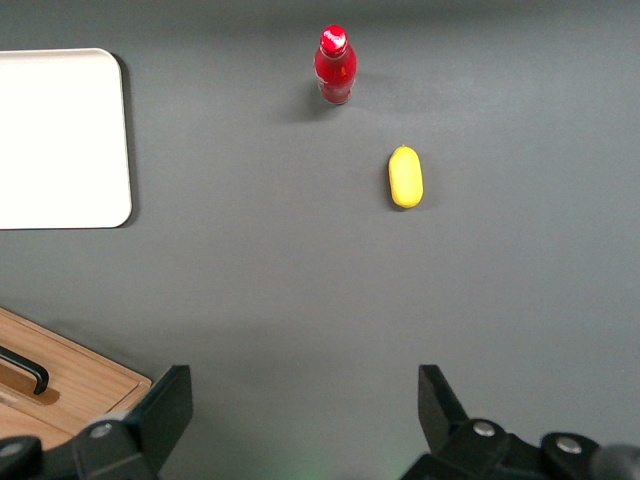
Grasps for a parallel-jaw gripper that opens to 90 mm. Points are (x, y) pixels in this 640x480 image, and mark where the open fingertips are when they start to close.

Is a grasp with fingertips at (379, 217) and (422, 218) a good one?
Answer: No

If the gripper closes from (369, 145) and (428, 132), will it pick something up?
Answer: No

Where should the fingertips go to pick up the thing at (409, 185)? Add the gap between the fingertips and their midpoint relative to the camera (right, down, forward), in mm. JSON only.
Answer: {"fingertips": [[381, 181], [425, 173]], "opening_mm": 64, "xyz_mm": [115, -92, 564]}

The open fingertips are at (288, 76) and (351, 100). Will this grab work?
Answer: No

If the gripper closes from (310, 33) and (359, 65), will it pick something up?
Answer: Yes

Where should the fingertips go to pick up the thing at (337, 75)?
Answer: [[310, 58], [357, 57]]

